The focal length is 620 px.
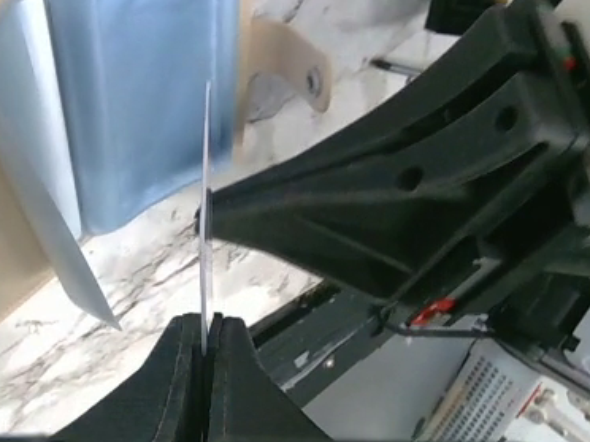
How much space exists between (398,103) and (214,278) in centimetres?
15.5

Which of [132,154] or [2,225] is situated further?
[132,154]

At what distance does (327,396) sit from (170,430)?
52.3 centimetres

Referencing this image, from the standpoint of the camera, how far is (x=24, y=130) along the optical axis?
17.9 centimetres

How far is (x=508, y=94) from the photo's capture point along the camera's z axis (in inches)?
7.00

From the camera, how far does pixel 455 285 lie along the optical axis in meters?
0.214

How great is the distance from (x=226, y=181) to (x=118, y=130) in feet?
0.283

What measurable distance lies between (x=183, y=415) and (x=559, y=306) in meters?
0.510

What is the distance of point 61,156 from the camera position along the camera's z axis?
198mm

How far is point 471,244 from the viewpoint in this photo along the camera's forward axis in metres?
0.207

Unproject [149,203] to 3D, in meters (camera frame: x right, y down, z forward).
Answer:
(-0.057, -0.007, 0.241)

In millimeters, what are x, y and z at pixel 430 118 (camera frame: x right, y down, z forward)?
(42, -32, 200)

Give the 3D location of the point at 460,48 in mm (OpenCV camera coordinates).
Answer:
(51, -53, 199)

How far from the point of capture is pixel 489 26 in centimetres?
19.1

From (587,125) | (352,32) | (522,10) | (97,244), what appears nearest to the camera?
(587,125)

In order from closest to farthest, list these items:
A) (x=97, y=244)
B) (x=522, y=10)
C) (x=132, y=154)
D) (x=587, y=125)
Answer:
(x=587, y=125), (x=522, y=10), (x=132, y=154), (x=97, y=244)

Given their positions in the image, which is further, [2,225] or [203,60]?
[203,60]

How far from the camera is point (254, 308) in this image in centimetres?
37.7

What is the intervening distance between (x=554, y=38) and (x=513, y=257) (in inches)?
2.66

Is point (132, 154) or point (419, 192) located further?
point (132, 154)

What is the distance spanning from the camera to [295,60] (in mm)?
239

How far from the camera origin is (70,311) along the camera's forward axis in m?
0.249

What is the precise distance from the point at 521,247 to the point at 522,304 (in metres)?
0.372
